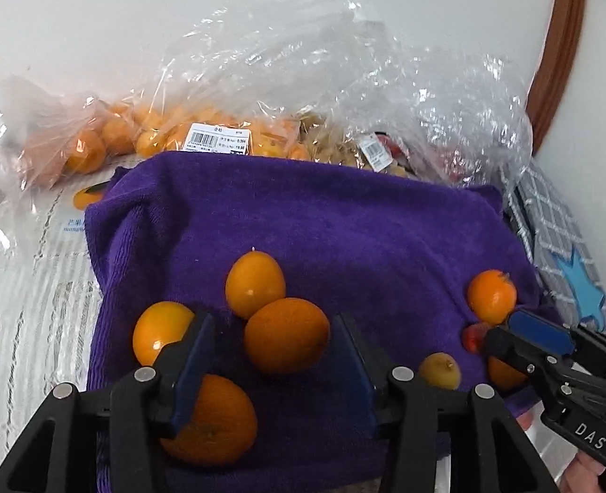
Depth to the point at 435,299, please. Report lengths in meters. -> About 0.199 m.
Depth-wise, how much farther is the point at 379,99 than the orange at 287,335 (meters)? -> About 0.170 m.
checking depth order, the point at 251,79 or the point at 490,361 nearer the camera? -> The point at 490,361.
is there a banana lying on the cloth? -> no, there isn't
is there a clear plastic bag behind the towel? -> yes, there is
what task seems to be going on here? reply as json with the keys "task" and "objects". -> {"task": "picking up or sorting fruit with a gripper", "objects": "several small round fruits on a cloth"}
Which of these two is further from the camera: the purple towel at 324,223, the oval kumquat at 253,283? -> The purple towel.
